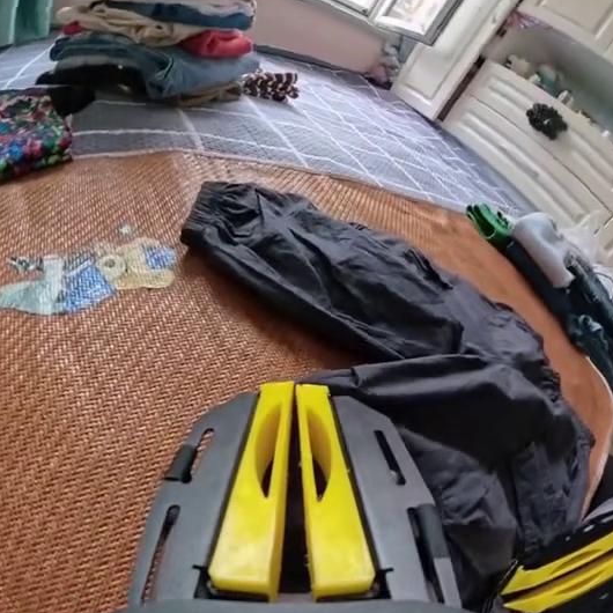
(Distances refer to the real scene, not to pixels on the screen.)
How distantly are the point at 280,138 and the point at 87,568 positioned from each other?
0.860 meters

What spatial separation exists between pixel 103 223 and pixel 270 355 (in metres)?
0.253

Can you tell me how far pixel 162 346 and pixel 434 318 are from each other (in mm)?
317

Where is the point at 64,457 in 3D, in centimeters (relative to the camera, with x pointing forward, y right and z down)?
(16.9, -16.9, 9.4)

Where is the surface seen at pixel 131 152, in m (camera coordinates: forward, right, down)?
(0.466, -0.275, -0.265)

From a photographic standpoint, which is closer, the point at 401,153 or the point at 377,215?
the point at 377,215

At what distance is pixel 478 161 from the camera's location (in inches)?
77.89

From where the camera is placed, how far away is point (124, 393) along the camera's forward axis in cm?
22.2

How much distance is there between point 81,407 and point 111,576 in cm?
12.3

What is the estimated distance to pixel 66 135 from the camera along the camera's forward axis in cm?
38.9

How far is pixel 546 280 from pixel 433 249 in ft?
1.724

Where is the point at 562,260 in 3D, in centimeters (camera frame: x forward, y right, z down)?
(92.0, 85.7, -20.4)

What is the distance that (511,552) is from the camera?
0.741 feet

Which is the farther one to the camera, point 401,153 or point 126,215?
point 401,153

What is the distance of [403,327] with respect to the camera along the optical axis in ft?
1.278

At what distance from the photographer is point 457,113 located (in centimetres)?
203.0

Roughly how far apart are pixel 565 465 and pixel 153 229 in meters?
0.673

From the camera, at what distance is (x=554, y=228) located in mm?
1057

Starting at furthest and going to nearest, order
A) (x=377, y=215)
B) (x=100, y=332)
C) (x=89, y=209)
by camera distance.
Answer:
(x=377, y=215), (x=89, y=209), (x=100, y=332)

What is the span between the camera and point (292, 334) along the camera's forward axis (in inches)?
13.25

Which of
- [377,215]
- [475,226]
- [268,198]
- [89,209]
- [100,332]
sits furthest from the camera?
[475,226]

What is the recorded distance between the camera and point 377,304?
1.278 feet

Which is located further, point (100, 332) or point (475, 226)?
point (475, 226)
